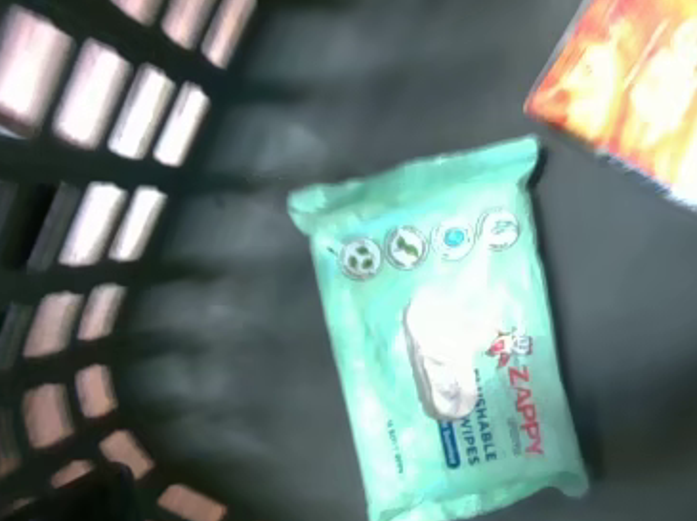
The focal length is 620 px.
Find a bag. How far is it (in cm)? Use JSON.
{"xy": [419, 231], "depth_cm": 20.5}
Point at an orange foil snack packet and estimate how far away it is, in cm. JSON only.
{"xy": [675, 83], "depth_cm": 18.8}
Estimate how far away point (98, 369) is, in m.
0.212
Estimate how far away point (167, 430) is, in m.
0.230
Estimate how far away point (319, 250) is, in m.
0.207
